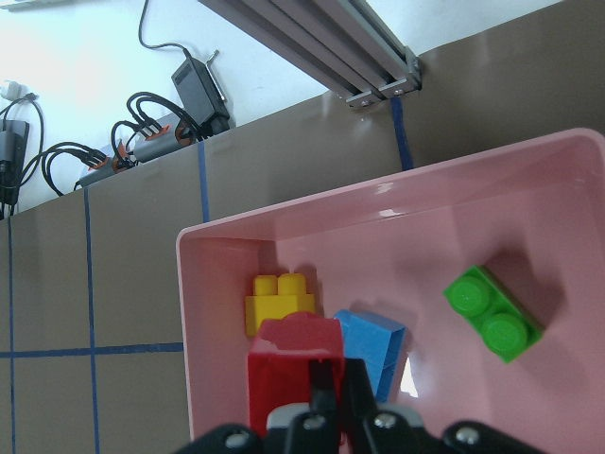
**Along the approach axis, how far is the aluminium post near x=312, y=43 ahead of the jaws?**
Approximately 6.1 inches.

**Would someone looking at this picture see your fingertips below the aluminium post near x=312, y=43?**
Yes.

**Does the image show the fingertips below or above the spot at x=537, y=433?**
In the image, the fingertips are above the spot at x=537, y=433.

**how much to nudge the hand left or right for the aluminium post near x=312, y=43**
That's 0.3 inches left.

